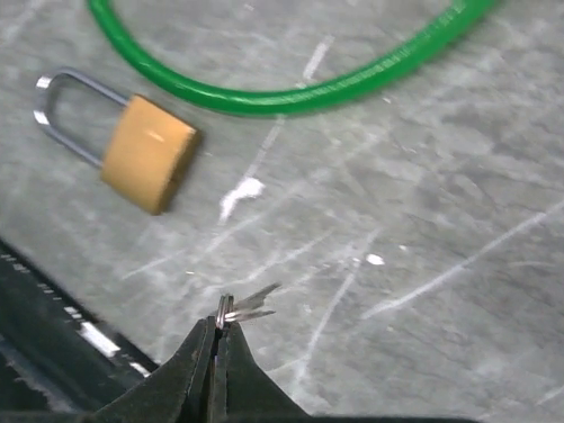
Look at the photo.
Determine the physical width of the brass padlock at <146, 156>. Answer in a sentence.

Measured across, the brass padlock at <146, 156> comes to 1.9 inches.

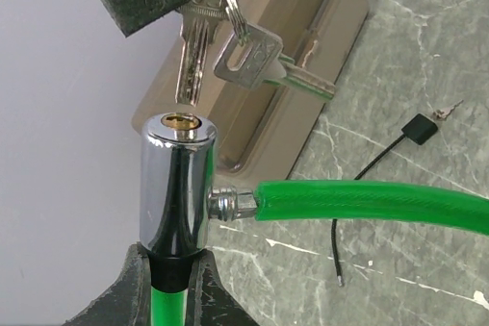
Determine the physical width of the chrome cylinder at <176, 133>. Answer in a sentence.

Measured across, the chrome cylinder at <176, 133> comes to 0.8 inches.

